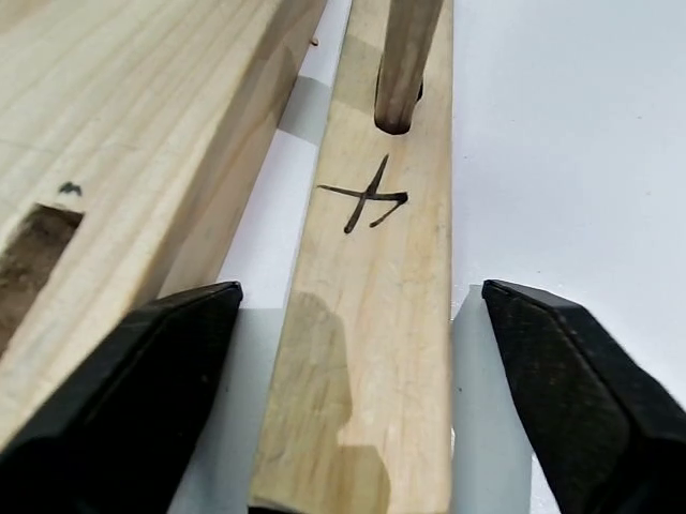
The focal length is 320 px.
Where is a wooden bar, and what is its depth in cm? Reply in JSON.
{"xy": [413, 18], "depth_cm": 7.2}
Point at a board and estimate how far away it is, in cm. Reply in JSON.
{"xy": [356, 434], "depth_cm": 6.9}
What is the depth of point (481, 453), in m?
0.087
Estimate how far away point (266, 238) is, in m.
0.115
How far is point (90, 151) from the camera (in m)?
0.095
